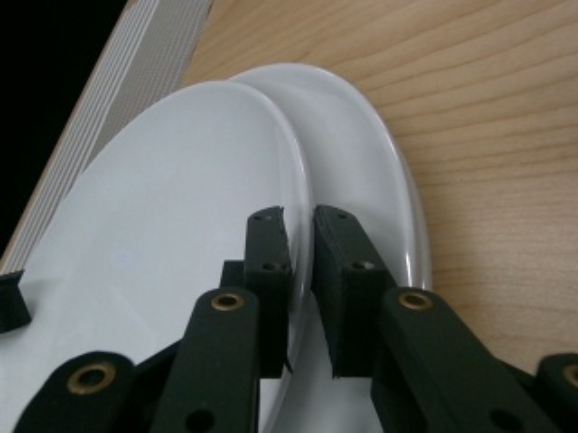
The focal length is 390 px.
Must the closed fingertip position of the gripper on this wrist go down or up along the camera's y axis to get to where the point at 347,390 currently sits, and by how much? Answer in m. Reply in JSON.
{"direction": "down", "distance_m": 0.030}

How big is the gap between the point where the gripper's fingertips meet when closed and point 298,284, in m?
0.024

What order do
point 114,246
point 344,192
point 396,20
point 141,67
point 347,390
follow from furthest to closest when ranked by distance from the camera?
point 141,67
point 114,246
point 396,20
point 344,192
point 347,390

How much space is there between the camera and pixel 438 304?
66 millimetres

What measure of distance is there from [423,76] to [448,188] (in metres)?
0.047

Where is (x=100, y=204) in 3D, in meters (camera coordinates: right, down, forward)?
(-0.106, -0.007, 0.214)

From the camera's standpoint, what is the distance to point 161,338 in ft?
0.523

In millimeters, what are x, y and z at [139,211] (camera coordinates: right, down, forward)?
(-77, -2, 199)

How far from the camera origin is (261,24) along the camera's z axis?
243 millimetres

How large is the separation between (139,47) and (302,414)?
44.6 centimetres

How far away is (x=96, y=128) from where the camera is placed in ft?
1.343

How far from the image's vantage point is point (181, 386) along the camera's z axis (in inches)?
1.94

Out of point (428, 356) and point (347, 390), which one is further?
point (347, 390)

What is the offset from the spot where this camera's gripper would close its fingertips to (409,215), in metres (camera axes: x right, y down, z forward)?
(0.025, -0.007, -0.021)

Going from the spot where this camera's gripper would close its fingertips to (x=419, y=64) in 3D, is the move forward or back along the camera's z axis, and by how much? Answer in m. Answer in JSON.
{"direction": "forward", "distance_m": 0.029}

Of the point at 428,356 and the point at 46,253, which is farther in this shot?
the point at 46,253

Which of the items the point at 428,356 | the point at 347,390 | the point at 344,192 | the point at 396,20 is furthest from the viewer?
the point at 396,20

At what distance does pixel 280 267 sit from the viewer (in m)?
0.075

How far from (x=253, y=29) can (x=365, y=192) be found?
188mm

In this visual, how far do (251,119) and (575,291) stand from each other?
0.363 feet

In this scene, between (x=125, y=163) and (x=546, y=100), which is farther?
(x=125, y=163)

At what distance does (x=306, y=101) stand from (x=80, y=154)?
13.88 inches

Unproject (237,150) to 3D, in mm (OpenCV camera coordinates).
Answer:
(-21, -27, 160)

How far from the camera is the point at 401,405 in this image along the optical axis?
6.3 cm

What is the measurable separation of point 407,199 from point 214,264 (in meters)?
0.086

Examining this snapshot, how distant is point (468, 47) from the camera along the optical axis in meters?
0.131

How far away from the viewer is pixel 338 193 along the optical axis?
0.107 m
